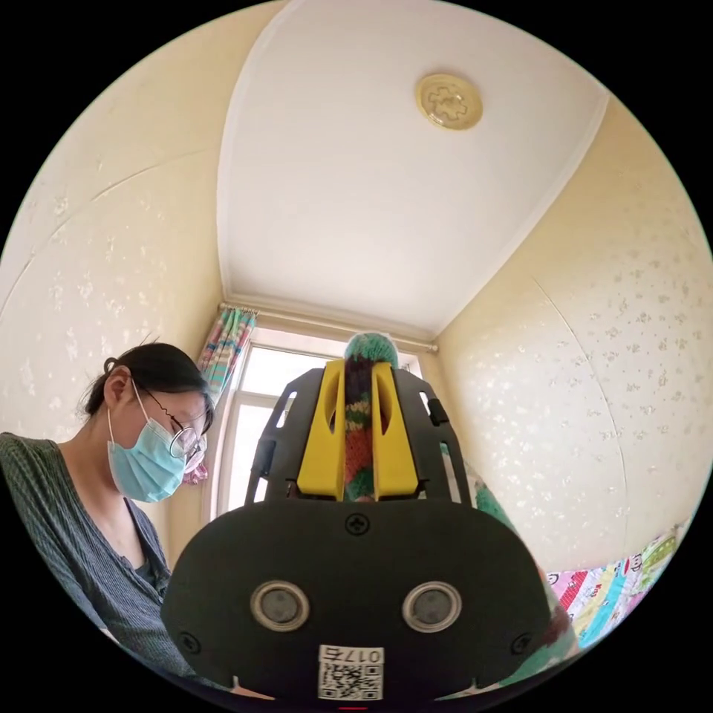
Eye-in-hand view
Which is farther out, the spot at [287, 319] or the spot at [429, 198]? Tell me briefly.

The spot at [287, 319], it's more distant.

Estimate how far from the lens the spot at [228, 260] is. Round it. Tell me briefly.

Roughly 1.4 metres from the viewpoint.

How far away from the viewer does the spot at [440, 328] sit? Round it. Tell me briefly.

2.2 metres, roughly.

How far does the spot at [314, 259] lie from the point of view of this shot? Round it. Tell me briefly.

Roughly 1.5 metres from the viewpoint.

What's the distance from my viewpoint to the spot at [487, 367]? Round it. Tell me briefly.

About 1.6 metres from the camera.

